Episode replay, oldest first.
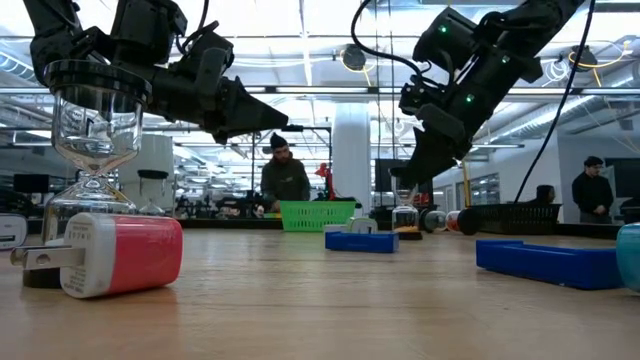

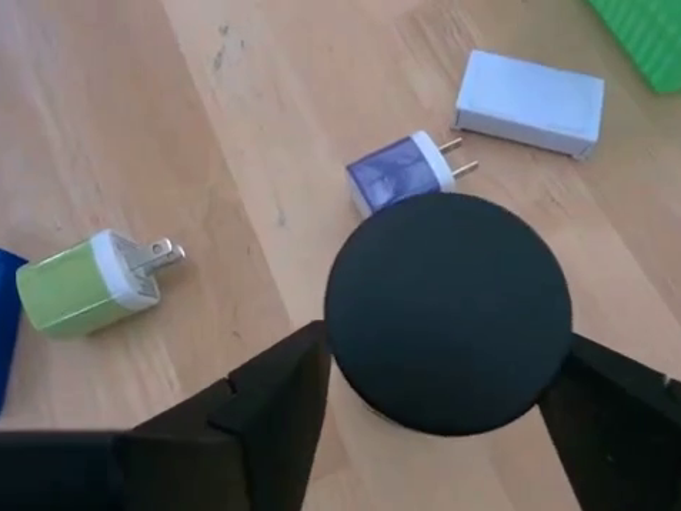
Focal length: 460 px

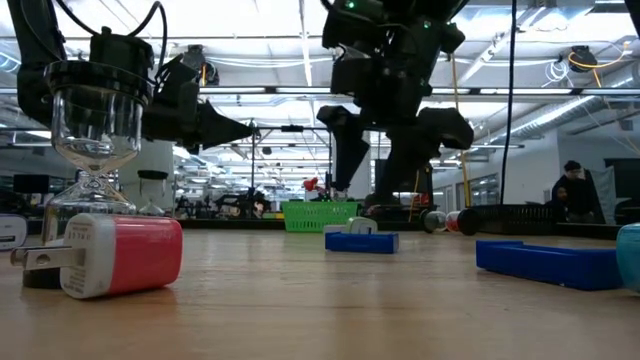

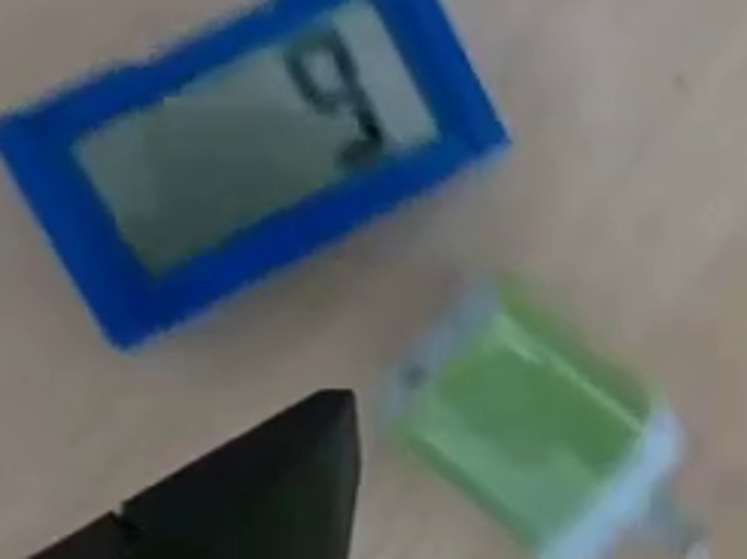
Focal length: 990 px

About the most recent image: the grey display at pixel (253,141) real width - 3.4 centimeters
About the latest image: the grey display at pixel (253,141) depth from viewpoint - 13.9 centimeters
